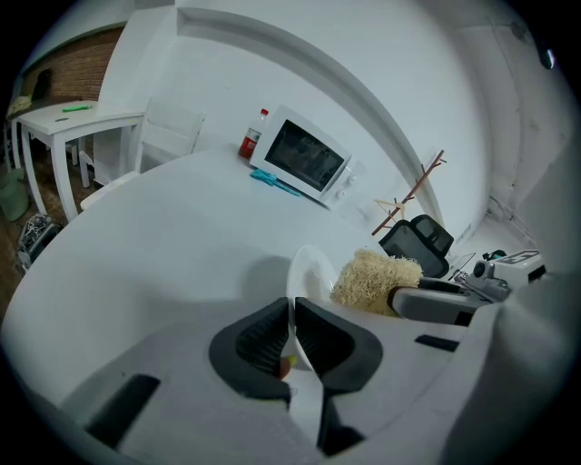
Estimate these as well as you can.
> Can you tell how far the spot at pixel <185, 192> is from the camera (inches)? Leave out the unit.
8.0
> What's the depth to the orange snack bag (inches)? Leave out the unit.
no orange snack bag in this image
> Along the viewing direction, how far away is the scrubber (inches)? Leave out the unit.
4.5
